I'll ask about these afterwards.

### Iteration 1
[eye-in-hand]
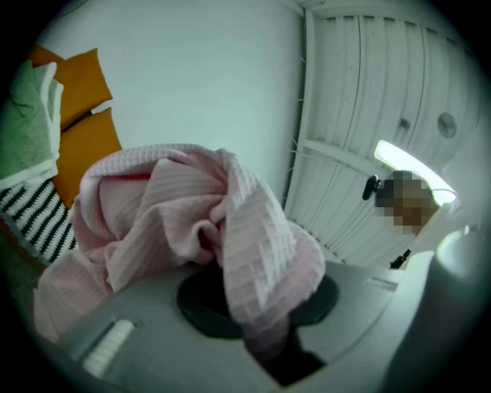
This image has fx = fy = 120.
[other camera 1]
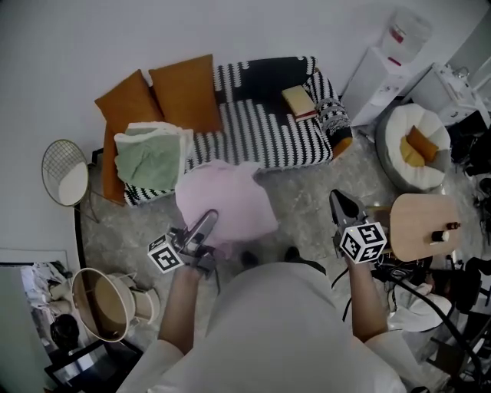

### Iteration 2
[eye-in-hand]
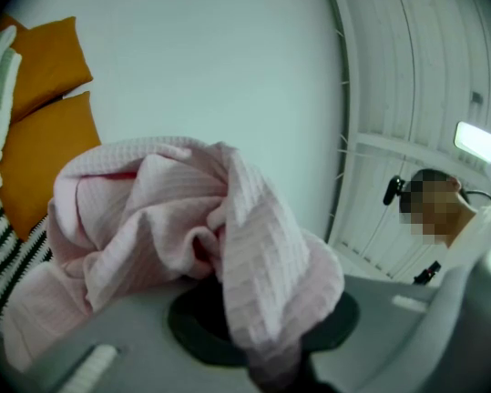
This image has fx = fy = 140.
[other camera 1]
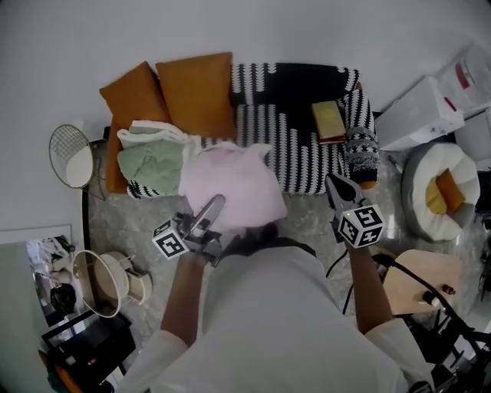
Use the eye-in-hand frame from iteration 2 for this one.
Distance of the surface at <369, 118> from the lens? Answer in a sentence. Its depth is about 1.15 meters.
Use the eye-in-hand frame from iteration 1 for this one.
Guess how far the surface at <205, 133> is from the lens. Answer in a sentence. It's roughly 1.03 meters from the lens.
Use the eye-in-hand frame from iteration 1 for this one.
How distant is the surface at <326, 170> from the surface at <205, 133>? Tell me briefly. Straight line: 1.88 meters.
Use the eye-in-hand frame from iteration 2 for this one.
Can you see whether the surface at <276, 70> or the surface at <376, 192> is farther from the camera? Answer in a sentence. I think the surface at <376, 192>.
